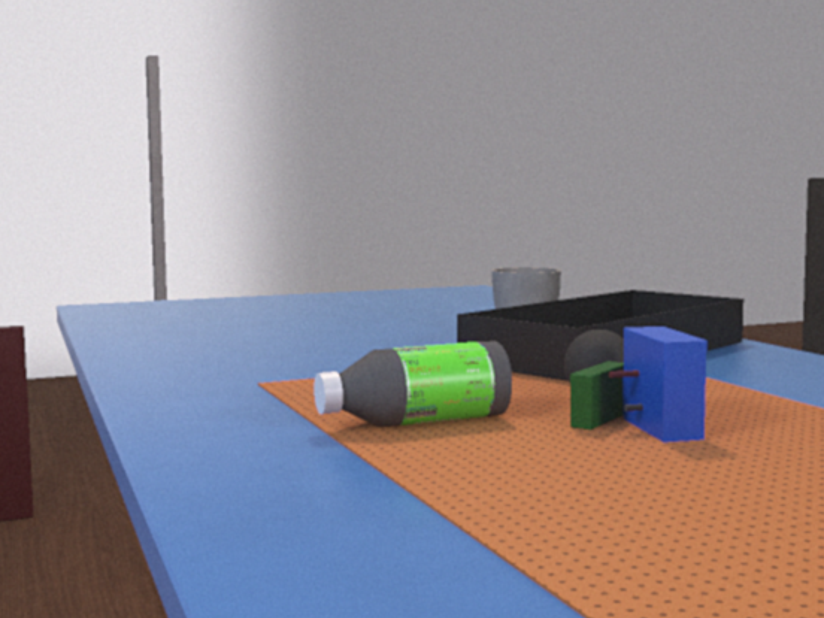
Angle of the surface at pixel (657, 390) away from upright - 0°
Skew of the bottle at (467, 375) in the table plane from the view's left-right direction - 20°
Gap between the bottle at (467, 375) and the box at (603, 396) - 4.6 cm
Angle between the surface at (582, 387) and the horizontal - 90°
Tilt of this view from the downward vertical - 83°
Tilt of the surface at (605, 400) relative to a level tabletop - 90°
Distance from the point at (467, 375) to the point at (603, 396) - 10.4 cm
